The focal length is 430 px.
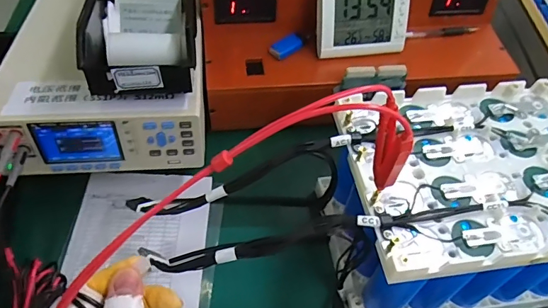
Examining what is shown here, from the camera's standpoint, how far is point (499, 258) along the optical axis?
1.060 feet

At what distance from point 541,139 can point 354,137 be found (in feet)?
0.590

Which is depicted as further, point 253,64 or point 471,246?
point 253,64

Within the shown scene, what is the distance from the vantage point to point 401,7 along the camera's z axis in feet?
1.718

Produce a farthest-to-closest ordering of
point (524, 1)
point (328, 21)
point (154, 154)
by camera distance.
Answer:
point (524, 1) > point (328, 21) > point (154, 154)

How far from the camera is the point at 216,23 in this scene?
1.818 ft

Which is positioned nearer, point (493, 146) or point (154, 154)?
point (493, 146)

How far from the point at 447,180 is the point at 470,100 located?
0.101 m

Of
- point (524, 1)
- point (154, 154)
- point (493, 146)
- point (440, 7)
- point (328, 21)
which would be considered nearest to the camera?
point (493, 146)

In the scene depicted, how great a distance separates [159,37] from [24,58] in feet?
0.553

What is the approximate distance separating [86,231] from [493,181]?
1.368 ft

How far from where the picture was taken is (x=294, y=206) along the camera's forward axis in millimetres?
522

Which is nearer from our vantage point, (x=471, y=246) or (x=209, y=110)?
(x=471, y=246)

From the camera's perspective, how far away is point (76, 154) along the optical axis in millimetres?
452

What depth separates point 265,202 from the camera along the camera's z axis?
0.527m

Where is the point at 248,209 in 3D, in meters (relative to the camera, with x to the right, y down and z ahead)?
(-0.031, 0.067, 0.519)

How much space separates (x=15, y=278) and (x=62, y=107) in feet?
0.554

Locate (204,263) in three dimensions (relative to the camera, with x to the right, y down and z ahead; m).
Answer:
(-0.067, 0.106, 0.415)

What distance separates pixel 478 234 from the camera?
1.107 feet

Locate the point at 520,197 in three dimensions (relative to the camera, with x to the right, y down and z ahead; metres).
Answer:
(0.204, 0.036, 0.358)

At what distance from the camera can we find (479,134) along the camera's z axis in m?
0.398

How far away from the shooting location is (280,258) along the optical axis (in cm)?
45.6

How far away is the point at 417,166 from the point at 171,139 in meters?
0.243
